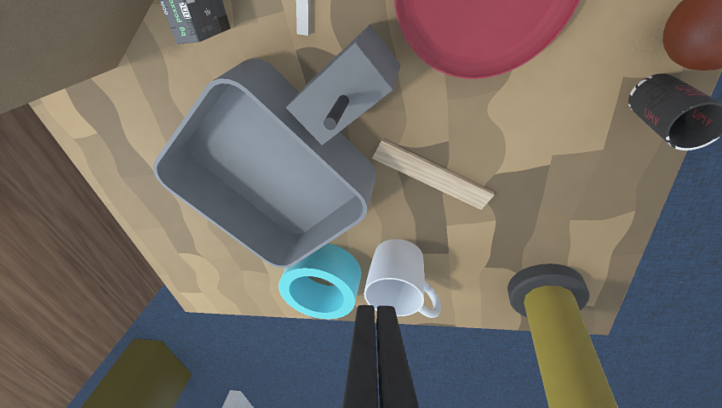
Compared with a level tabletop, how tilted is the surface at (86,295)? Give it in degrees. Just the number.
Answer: 90
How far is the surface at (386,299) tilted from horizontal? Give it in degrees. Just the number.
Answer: 89
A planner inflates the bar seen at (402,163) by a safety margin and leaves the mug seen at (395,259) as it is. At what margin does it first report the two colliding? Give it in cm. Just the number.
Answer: 8.9
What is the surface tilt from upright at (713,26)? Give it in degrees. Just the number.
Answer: 53
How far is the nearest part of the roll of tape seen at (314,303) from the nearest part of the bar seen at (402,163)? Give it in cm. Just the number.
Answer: 15.0
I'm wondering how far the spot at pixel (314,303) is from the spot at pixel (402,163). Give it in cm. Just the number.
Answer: 25.2
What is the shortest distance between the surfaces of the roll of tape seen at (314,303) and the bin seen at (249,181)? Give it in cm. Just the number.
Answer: 1.7
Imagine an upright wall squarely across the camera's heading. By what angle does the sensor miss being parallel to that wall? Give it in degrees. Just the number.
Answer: 51
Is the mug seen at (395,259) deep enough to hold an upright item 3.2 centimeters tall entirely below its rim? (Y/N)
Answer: Y.
